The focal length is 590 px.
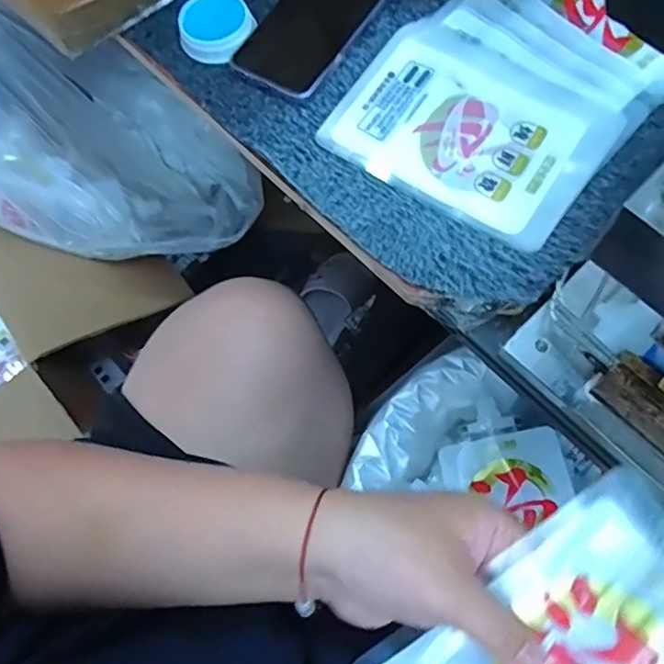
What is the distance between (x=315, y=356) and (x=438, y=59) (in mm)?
261

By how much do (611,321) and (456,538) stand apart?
0.589 ft

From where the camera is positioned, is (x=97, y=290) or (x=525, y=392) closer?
(x=525, y=392)

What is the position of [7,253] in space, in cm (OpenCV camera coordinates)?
(-43.4, -10.6, 80.7)

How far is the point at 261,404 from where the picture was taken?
18.42 inches

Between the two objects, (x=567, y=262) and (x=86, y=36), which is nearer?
(x=567, y=262)

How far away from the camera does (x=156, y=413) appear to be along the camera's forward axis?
468 mm

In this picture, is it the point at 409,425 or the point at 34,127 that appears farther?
the point at 34,127

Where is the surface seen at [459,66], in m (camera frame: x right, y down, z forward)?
(0.100, -0.208, 0.454)

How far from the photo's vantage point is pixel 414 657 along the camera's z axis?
0.976 ft

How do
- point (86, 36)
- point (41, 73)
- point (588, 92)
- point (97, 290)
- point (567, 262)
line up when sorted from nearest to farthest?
1. point (567, 262)
2. point (588, 92)
3. point (86, 36)
4. point (41, 73)
5. point (97, 290)

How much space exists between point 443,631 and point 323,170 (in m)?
0.315

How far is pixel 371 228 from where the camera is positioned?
423 mm

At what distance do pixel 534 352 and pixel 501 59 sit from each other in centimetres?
24.1

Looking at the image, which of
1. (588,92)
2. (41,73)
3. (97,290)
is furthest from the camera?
(97,290)

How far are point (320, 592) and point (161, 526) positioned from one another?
3.46 inches

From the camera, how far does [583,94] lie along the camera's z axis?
43.3 centimetres

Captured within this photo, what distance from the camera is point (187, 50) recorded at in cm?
47.6

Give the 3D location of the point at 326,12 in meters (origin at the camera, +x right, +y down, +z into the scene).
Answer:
(-0.005, -0.331, 0.605)

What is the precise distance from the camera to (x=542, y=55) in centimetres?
45.3

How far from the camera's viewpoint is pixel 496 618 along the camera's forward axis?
0.278 m

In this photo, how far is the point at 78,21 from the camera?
18.49 inches

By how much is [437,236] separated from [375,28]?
196 mm
